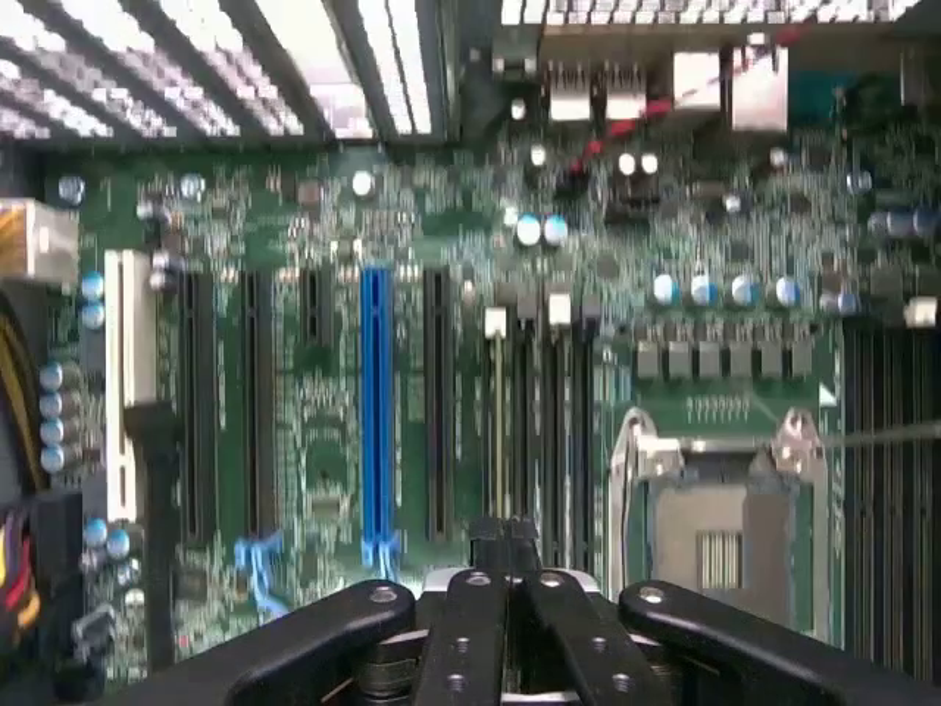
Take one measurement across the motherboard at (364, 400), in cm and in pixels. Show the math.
Actual span ≈ 27.2 cm
Endpoints: (48, 418), (841, 373)
Apparent span = √((841 - 48)² + (418 - 373)²) = 794 px
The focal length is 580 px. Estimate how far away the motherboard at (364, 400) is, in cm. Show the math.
Distance = focal length × actual span / apparent span = 580 × 27.2 / 794 = 19.9 cm
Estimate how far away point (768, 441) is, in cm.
19.6
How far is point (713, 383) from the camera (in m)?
0.199
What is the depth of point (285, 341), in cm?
19.9
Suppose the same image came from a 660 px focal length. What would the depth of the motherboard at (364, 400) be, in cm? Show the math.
Distance = focal length × actual span / apparent span = 660 × 27.2 / 794 = 22.6 cm
